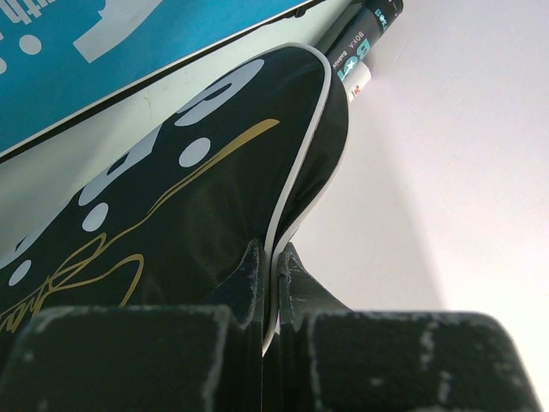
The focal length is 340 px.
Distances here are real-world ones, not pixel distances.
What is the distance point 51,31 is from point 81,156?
13.7 centimetres

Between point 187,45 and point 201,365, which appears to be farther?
point 187,45

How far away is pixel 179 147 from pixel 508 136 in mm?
498

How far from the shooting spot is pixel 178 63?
0.331 m

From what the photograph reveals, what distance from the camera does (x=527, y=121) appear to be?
0.470 meters

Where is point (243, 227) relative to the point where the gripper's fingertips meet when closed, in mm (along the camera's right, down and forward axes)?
(-14, -9, 7)

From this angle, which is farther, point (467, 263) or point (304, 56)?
point (467, 263)

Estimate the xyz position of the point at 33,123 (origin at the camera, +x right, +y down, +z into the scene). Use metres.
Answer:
(-0.187, -0.065, 0.254)

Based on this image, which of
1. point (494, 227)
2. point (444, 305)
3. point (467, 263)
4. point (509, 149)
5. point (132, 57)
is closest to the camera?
point (132, 57)

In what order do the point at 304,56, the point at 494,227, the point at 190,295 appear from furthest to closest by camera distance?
the point at 494,227
the point at 304,56
the point at 190,295

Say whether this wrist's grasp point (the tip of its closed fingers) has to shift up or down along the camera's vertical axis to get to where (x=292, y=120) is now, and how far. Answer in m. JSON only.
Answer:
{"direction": "up", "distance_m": 0.061}

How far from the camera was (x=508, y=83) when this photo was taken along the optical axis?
0.465 metres

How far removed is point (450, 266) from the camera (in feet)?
2.200

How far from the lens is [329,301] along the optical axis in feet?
0.270

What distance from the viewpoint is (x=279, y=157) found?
0.161 metres

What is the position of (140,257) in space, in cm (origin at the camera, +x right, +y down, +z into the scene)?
(-7.9, 2.8, 19.2)

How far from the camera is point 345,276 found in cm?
91.9

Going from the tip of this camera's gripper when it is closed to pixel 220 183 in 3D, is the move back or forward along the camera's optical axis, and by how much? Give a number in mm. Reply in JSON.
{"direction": "forward", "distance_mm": 28}

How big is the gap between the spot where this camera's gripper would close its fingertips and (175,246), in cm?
5.9

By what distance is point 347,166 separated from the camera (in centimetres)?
73.1

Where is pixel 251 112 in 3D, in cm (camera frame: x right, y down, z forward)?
(-1.4, -5.4, 18.8)

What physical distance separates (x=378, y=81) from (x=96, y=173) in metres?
0.481

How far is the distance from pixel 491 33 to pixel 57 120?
532 millimetres

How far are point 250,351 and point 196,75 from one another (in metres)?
0.372

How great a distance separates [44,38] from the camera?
0.707ft

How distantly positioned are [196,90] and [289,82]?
0.240 meters

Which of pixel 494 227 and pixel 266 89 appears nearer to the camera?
pixel 266 89
